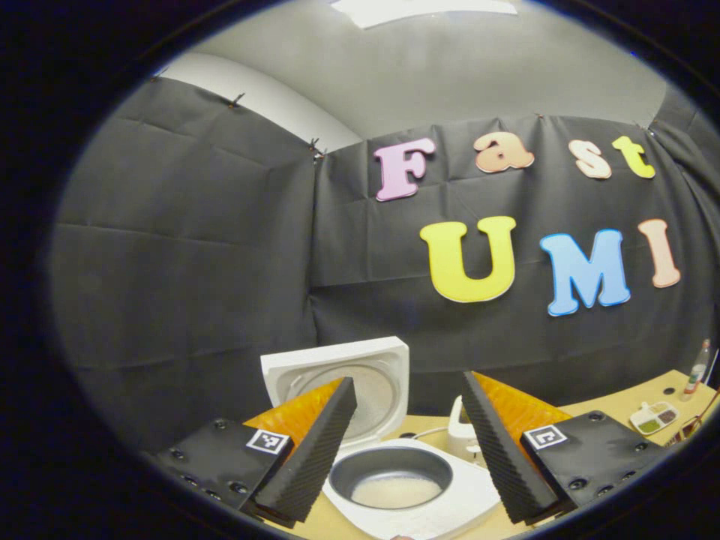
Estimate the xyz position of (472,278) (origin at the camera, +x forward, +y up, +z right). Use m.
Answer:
(0.752, -0.033, 0.381)

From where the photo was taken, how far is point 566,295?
57.0 cm

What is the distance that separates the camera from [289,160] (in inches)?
43.30

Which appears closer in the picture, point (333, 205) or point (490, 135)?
point (490, 135)

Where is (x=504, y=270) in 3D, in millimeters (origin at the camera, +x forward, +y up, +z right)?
(689, 0, 475)

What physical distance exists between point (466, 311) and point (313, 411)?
0.749 metres

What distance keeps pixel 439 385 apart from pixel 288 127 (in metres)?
2.442

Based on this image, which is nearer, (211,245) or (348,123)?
(211,245)

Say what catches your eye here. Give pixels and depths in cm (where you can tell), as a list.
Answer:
- cooker lid [373,392]: 38.5 cm
- dark inner pot [391,476]
- rice cooker [413,499]

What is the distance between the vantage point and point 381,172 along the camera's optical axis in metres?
1.039

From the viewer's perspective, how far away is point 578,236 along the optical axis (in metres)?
0.568

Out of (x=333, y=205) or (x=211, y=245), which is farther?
(x=333, y=205)

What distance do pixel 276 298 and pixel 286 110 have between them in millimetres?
2115

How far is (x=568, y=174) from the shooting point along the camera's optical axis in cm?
59.7

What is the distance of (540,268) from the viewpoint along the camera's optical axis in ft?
2.086

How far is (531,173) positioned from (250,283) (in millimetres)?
1185

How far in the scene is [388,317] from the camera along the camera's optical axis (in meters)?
0.877

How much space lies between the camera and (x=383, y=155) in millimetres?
1051
